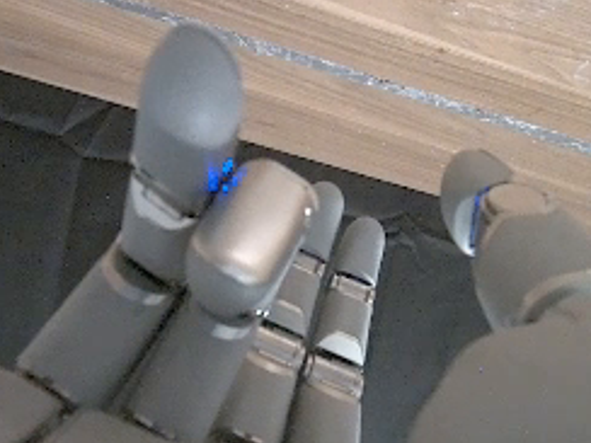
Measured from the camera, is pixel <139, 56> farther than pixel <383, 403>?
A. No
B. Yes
A.
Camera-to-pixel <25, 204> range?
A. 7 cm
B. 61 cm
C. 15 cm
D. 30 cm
B.
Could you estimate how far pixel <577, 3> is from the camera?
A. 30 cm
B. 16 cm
A.
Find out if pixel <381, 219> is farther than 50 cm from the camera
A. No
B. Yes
B.
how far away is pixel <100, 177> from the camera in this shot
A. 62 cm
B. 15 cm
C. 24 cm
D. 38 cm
A.
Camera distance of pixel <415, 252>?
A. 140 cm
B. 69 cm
B.
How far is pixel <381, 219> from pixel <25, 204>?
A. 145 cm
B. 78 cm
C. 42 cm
C.
